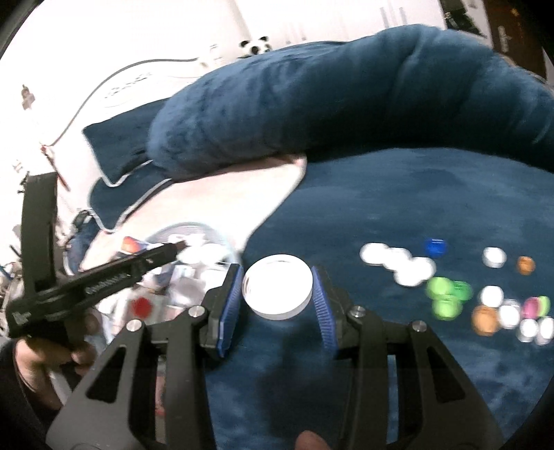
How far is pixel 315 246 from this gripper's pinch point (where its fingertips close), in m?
0.202

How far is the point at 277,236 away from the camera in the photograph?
365 mm

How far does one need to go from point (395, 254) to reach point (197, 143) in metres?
0.574

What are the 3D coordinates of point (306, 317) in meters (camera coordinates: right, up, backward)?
(0.041, -0.118, -0.244)

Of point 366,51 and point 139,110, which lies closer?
point 366,51

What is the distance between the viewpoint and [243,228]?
0.407 m

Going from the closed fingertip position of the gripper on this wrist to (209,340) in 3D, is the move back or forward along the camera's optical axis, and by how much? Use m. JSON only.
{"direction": "back", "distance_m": 0.061}

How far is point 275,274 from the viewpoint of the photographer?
0.404 feet

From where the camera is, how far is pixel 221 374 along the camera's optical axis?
0.218 m

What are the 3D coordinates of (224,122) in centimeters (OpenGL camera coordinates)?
(-12.9, 26.2, -51.3)

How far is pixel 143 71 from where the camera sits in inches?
32.22

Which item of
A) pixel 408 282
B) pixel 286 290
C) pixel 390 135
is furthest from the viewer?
pixel 390 135

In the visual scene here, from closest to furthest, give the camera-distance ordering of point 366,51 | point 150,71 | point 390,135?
point 366,51 → point 390,135 → point 150,71

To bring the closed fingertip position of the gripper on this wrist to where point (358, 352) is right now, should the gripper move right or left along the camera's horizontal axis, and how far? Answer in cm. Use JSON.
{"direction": "right", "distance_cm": 2.7}

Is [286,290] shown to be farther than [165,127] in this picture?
No

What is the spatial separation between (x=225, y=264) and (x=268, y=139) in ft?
1.144

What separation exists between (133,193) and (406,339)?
810 mm

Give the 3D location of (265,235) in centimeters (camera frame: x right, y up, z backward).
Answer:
(-1.4, -2.3, -37.5)

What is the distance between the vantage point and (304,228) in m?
0.359

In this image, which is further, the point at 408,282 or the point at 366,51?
the point at 366,51

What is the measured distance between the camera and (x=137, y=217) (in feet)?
1.934

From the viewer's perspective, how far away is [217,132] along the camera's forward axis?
1.746ft

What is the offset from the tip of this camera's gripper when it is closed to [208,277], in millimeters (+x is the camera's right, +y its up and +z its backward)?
(-82, -32, -124)

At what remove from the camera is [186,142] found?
590 mm

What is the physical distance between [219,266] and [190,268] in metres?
0.044

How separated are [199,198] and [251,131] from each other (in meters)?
0.228

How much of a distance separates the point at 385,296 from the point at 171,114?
838 millimetres
